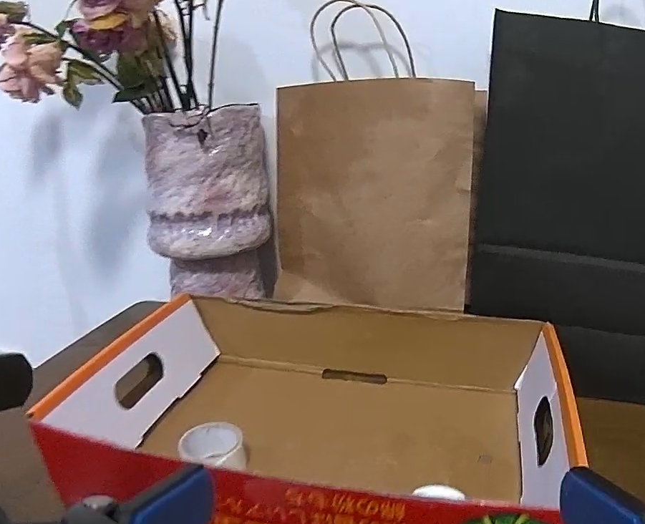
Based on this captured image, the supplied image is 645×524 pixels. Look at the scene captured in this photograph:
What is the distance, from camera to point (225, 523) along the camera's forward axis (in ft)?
0.856

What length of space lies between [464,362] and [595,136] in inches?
8.66

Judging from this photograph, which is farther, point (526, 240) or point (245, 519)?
point (526, 240)

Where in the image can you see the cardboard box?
[308,400]

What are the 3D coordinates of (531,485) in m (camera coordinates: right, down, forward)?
(0.129, 0.138, 0.291)

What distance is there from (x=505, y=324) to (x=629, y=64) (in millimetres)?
242

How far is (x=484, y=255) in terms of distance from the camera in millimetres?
429

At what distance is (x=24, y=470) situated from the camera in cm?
34.3

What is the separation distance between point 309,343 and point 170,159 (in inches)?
8.70

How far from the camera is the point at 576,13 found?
1.440 feet

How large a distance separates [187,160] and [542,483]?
1.332 feet

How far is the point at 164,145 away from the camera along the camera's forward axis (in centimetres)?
49.2

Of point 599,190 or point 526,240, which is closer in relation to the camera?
point 599,190

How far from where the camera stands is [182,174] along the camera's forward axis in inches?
19.47

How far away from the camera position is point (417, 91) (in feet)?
1.530

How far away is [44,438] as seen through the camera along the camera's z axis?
28.5 cm

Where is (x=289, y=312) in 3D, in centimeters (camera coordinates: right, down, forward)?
(-2.9, 4.4, 46.8)

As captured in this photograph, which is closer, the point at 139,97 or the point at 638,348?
the point at 638,348
